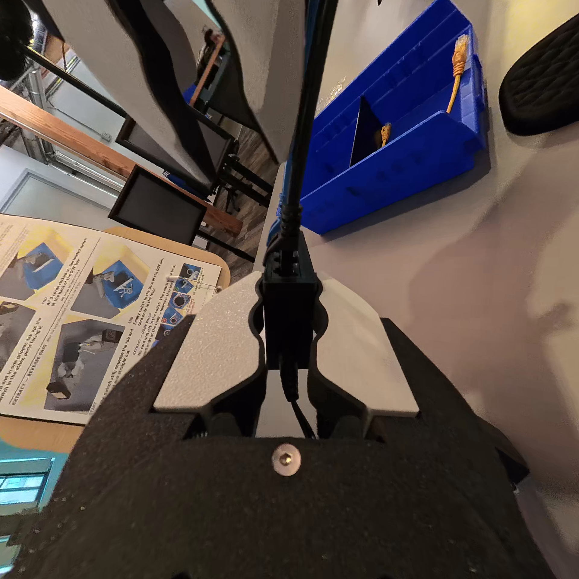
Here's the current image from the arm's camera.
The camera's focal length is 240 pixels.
estimated 3D distance, point 272,214 to point 536,385 ... 676 millimeters.
point 235,369 z-depth ... 73 millimeters.
point 272,214 camera depth ... 742 millimeters.
point 536,385 observed depth ... 189 millimeters.
point 453,163 distance from lens ... 288 millimeters.
Euclidean point 488,345–point 235,369 ... 248 millimeters.
point 488,345 depth (from camera) ... 221 millimeters.
point 483,358 vs point 52,486 farther ... Point 52,486.
